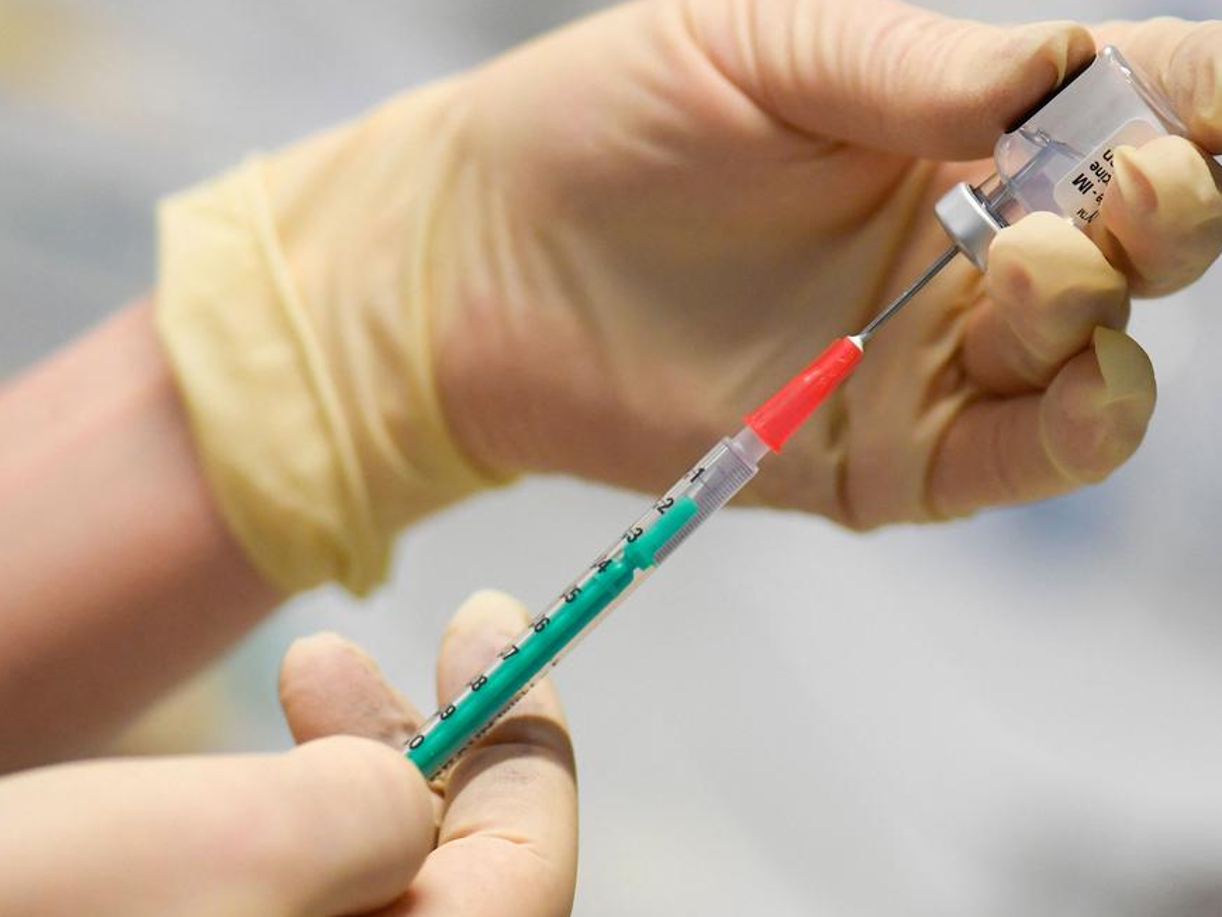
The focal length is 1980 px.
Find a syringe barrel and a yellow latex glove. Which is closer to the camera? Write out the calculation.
Syringe barrel: pixel (584, 602), depth ≈ 28.4 cm
Yellow latex glove: pixel (690, 265), depth ≈ 34.4 cm
Compare the depths: 28.4 < 34.4
Closer to the camera: syringe barrel
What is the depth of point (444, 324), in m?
0.370
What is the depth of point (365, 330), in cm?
37.8
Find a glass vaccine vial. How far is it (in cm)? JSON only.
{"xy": [1060, 155], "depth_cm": 27.3}
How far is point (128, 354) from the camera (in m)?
0.398
